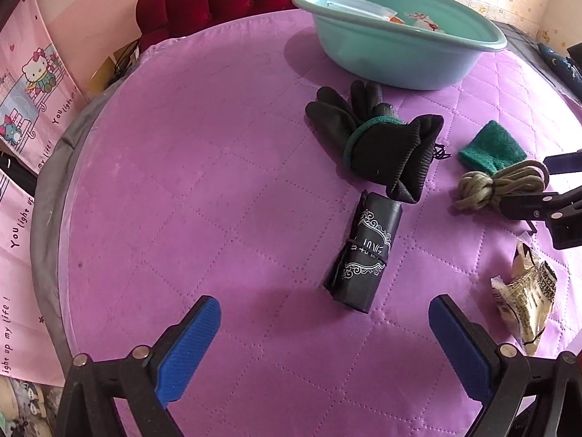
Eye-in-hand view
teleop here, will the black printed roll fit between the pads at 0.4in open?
no
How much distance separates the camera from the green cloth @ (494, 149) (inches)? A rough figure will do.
8in or so.
